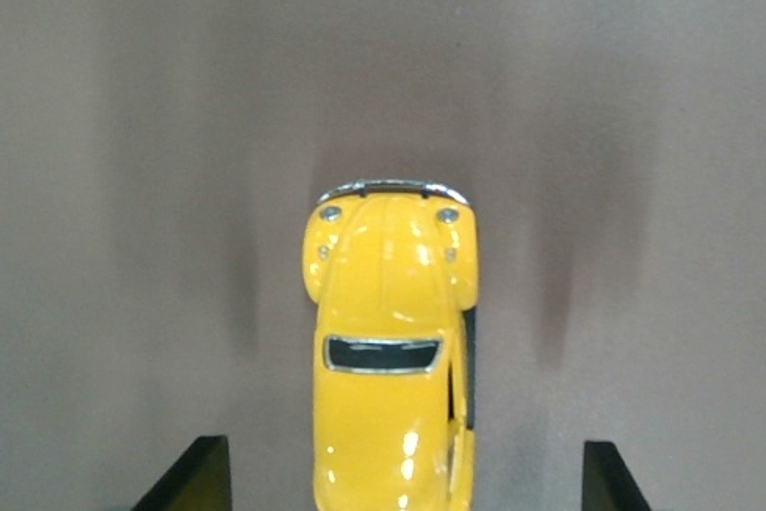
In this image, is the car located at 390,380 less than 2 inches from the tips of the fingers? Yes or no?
Yes.
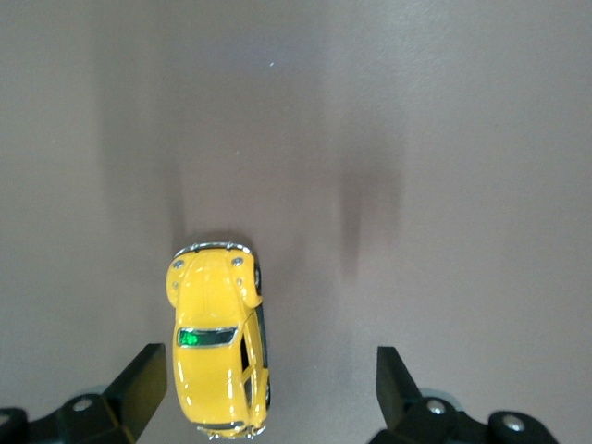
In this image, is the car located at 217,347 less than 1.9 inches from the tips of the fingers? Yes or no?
Yes.
